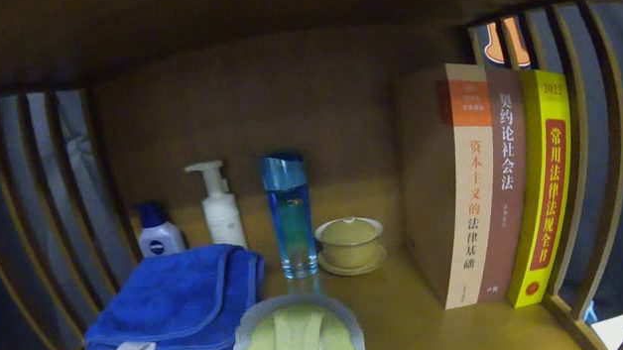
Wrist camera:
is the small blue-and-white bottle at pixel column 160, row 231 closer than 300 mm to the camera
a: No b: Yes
a
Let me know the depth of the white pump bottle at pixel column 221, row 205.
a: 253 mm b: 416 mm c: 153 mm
b
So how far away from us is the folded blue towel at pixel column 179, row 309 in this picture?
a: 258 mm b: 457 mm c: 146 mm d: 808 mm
a
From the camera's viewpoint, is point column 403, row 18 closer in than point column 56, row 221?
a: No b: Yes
a
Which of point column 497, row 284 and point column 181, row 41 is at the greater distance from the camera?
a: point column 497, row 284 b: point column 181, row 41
b
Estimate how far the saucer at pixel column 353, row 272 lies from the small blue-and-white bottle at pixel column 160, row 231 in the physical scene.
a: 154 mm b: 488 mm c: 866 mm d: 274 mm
d
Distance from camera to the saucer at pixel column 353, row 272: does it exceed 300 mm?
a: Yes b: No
a
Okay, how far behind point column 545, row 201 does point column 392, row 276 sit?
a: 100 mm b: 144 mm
b
